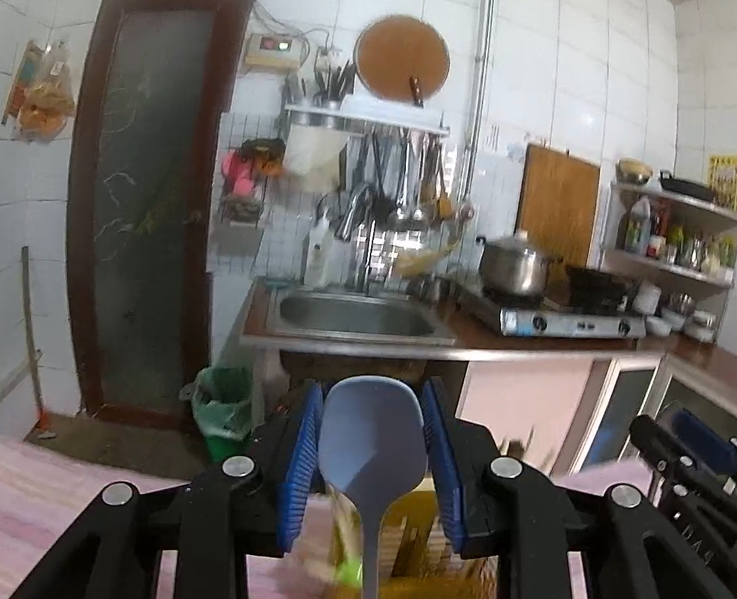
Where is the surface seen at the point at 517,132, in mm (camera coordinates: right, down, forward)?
(628, -704, 1528)

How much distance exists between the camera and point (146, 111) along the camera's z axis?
1.250 metres

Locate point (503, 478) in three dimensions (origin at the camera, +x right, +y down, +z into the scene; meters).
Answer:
(0.027, 0.036, 0.073)

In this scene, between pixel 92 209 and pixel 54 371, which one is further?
pixel 54 371

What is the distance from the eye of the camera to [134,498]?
6.4cm

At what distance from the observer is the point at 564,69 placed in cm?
148.6

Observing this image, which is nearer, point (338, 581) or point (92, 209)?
point (338, 581)

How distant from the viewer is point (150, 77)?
1212 mm

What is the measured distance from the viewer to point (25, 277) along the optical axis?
126.0 centimetres

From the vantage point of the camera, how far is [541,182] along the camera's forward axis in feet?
5.224

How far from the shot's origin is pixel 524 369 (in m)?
1.196

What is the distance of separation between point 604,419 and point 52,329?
2316mm

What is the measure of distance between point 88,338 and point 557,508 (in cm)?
185.9

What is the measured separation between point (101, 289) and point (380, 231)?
1.158m

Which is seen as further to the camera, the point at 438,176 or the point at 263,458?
the point at 438,176

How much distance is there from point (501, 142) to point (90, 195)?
1.683 meters

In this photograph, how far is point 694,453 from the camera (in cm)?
14.1
